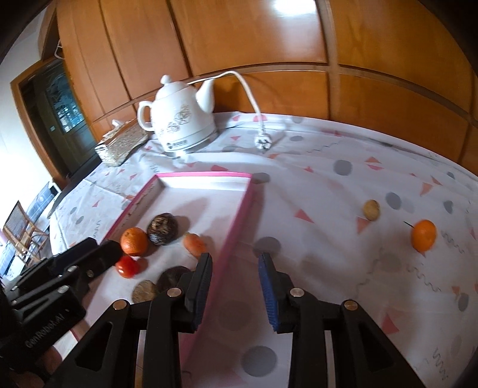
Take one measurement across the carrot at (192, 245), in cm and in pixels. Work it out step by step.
Real size: about 2.1 cm
Opposite edges: (186, 249), (202, 239)
Apparent size = sqrt((202 - 186)^2 + (249 - 239)^2) = 19 px
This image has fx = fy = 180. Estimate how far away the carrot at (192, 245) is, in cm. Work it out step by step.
Depth = focal length * real size / apparent size = 180 * 2.1 / 19 = 19.9 cm
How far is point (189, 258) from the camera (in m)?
0.206
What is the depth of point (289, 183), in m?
0.256
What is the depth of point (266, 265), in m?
0.106
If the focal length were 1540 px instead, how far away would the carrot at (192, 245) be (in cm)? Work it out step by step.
Depth = focal length * real size / apparent size = 1540 * 2.1 / 19 = 170.2 cm
